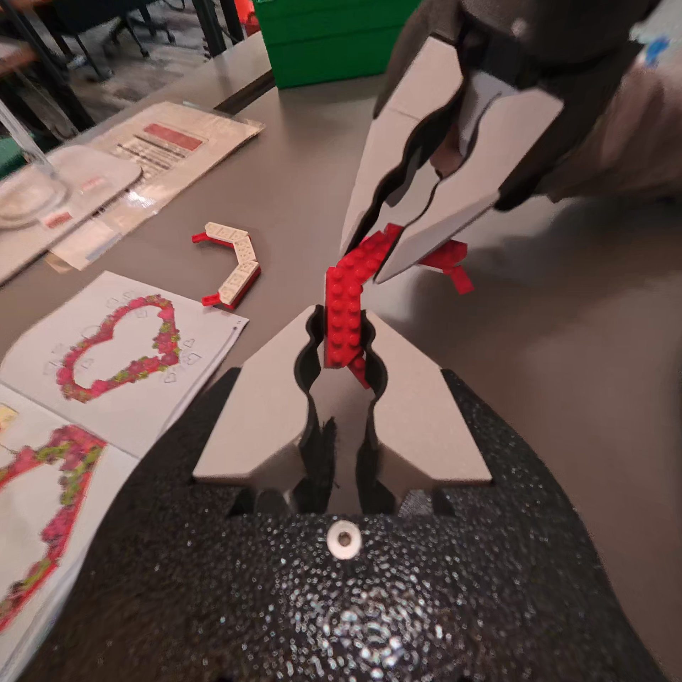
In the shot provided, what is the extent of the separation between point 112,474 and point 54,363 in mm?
113

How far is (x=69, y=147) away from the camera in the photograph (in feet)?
1.307

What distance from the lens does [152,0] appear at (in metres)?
1.258

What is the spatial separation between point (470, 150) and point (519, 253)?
6.49 inches

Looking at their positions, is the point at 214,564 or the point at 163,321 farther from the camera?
the point at 163,321

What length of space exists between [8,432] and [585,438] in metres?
0.397

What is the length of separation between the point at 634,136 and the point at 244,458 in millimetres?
288

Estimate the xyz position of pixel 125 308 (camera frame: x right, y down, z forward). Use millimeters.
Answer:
(-194, -29, 258)

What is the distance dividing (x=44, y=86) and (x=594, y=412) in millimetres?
2126

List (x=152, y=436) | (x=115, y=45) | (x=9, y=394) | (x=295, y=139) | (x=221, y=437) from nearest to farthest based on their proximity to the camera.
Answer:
1. (x=221, y=437)
2. (x=152, y=436)
3. (x=9, y=394)
4. (x=295, y=139)
5. (x=115, y=45)

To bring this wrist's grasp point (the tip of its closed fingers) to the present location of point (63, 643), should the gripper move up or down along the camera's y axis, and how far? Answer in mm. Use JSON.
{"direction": "down", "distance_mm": 59}

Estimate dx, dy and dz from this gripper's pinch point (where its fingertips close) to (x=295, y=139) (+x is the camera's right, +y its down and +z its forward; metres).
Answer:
(-0.060, -0.249, 0.223)

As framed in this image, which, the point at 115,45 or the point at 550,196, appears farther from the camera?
the point at 115,45

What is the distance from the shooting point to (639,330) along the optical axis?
0.210 metres

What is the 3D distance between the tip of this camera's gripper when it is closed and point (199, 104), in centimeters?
50.5

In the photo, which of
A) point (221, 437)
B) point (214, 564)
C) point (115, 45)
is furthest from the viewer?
point (115, 45)

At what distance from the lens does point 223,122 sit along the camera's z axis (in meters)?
0.402

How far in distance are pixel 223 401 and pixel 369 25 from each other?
0.550 meters

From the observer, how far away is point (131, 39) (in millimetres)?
3021

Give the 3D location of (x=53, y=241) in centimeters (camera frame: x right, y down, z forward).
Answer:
(-30.8, -10.7, 30.6)

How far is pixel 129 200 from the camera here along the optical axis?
13.24 inches

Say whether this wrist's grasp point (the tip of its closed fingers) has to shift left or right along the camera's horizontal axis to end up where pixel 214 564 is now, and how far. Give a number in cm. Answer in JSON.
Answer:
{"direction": "left", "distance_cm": 2.1}

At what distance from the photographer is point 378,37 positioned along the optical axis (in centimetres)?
40.4

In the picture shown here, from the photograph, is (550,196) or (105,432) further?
(550,196)

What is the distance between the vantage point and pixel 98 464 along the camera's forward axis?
7.58 inches

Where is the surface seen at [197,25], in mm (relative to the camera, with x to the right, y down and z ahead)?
(-1569, -3443, 3125)

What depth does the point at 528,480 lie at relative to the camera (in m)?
0.063
